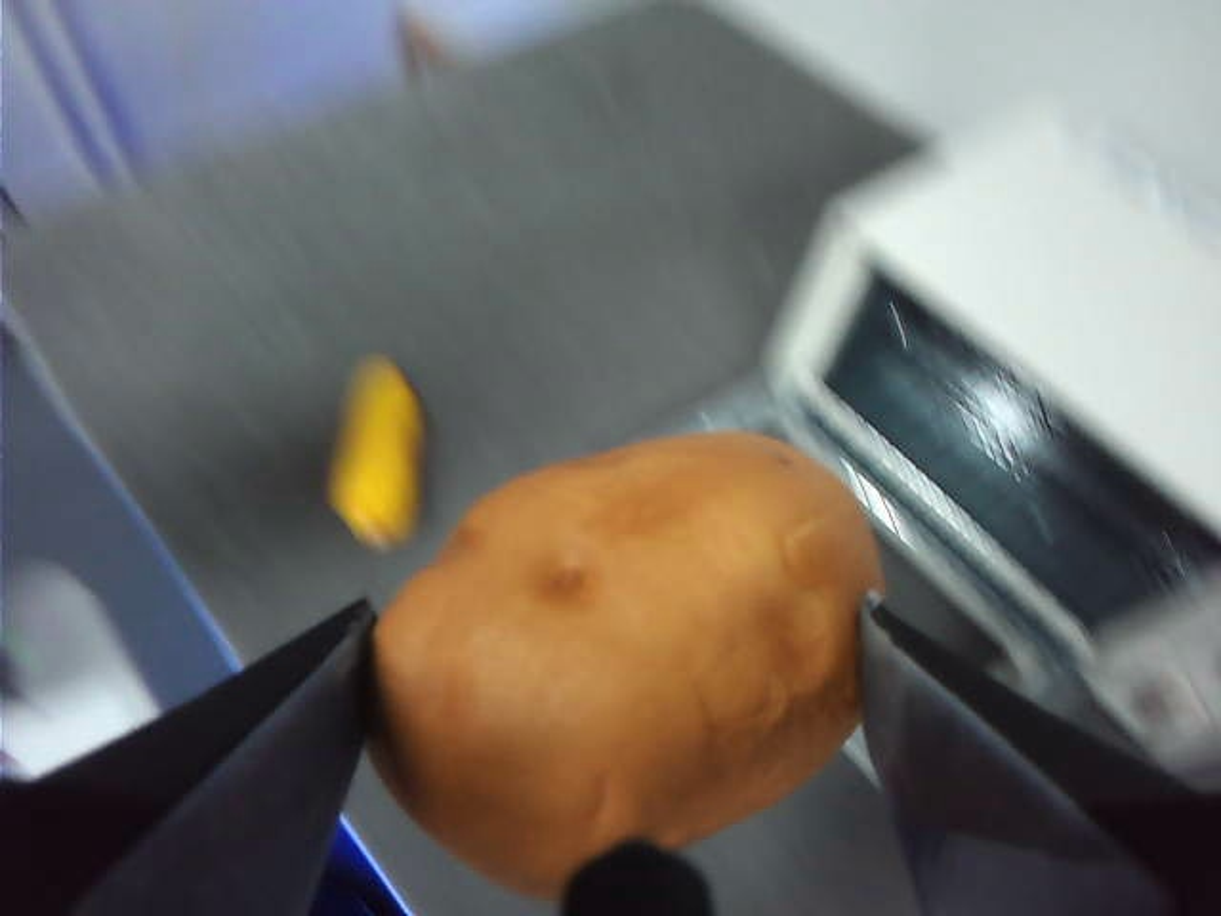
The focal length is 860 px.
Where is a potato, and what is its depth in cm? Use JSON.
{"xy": [617, 663], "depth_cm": 10.3}
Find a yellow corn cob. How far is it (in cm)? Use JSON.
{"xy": [374, 468], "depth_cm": 56.4}
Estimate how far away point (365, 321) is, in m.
0.669
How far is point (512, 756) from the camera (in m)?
0.100
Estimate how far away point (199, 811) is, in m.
0.081
